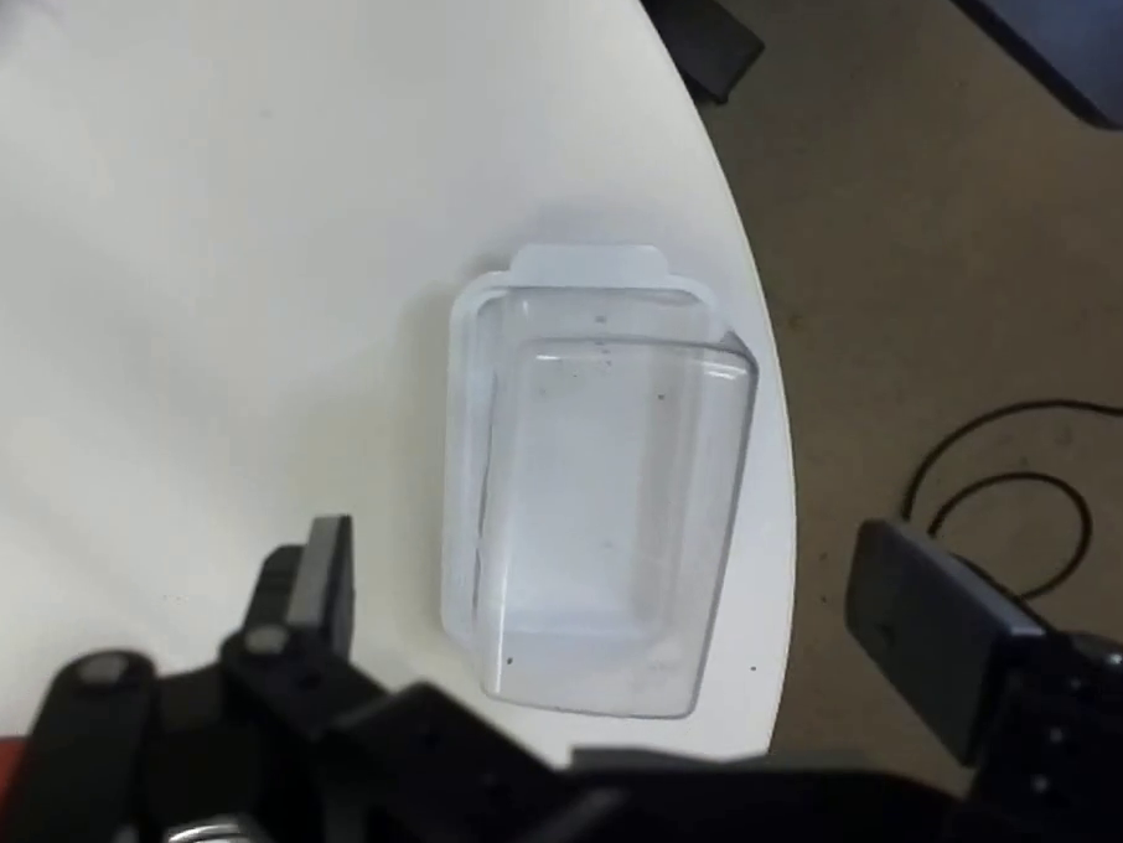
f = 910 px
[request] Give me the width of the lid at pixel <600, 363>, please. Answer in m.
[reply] 0.118
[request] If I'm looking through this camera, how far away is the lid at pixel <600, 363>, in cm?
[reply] 35.3
